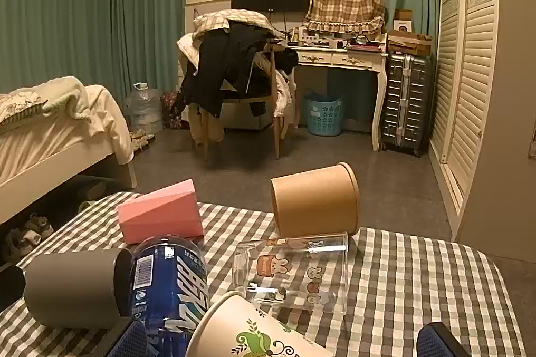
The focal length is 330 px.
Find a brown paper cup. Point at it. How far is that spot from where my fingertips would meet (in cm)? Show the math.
Where the fingertips would meet: at (286, 317), depth ≈ 12.9 cm
Brown paper cup: at (319, 200), depth ≈ 34.0 cm
Forward = object depth - fingertip depth = 34.0 - 12.9 = 21.1 cm
Right of the fingertips ≈ 3.7 cm
Down from the fingertips ≈ -6.5 cm
Total distance = √(forward² + right² + down²) = √(21.1² + 3.7² + (-6.5)²) = 22.4 cm
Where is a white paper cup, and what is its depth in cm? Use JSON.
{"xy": [240, 350], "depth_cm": 18.4}
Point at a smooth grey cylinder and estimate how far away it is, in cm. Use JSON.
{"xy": [70, 288], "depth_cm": 22.3}
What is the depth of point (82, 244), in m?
0.361
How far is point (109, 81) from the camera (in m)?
2.948
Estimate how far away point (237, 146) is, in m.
2.219
